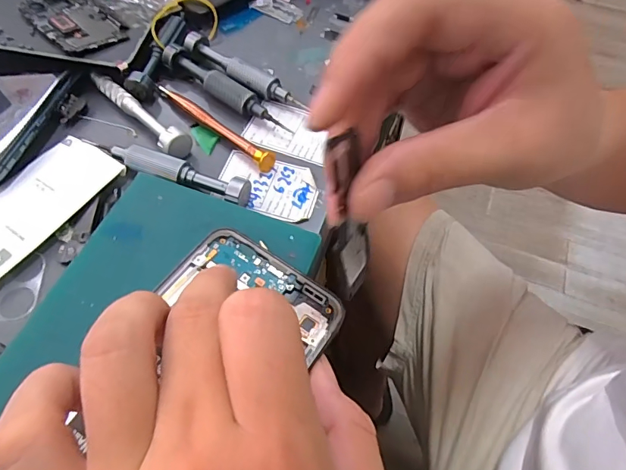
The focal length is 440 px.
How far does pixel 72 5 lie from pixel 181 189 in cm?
18.1

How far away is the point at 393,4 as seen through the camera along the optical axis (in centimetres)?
13.3

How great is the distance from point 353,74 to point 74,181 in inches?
7.24

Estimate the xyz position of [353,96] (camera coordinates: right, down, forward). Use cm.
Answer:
(1.3, -4.4, 14.1)

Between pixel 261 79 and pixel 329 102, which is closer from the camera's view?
pixel 329 102

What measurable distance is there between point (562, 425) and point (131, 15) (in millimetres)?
443

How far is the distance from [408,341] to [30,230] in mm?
383

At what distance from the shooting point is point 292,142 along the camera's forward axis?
0.28 meters

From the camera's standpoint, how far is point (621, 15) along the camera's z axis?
4.973ft

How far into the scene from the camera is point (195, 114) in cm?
28.2

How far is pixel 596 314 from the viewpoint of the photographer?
1.02 metres

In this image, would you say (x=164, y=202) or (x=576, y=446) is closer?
(x=164, y=202)

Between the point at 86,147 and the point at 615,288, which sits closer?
the point at 86,147

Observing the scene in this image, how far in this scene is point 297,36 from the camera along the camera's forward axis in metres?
0.34

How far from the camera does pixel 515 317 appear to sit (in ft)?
1.53

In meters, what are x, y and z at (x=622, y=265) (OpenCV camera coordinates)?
(0.754, 0.075, 1.080)

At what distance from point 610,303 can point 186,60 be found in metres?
1.11

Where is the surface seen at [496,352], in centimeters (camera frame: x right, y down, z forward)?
(18.8, 12.1, 45.5)

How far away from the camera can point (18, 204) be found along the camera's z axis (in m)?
0.24

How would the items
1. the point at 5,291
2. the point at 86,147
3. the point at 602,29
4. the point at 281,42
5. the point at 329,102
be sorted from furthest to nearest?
the point at 602,29 → the point at 281,42 → the point at 86,147 → the point at 5,291 → the point at 329,102

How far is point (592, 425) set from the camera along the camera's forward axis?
32.8 centimetres

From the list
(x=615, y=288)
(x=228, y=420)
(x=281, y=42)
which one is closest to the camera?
(x=228, y=420)

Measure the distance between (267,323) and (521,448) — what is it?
34.2 cm
